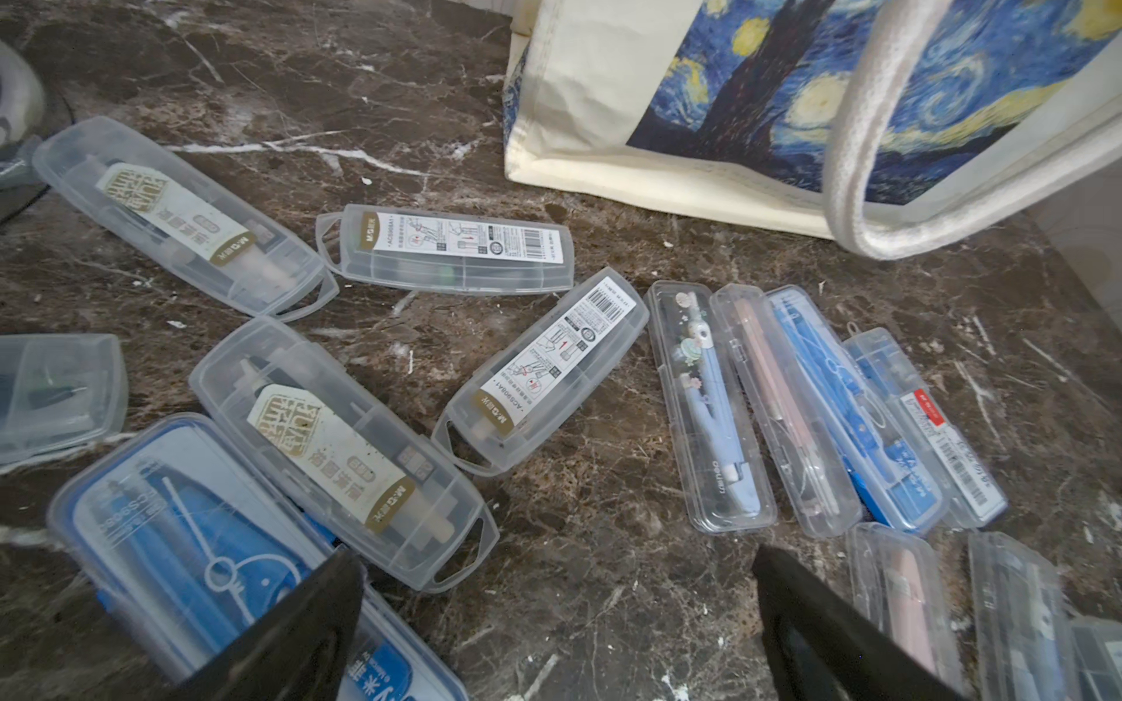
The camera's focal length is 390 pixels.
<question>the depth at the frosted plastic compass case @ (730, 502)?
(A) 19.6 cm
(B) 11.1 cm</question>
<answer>A</answer>
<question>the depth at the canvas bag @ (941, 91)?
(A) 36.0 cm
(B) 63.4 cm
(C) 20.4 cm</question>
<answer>C</answer>
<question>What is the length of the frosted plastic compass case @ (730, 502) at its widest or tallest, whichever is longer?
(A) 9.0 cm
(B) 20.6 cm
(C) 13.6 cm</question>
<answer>C</answer>
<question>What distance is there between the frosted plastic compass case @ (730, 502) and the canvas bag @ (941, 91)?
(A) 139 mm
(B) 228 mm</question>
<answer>B</answer>
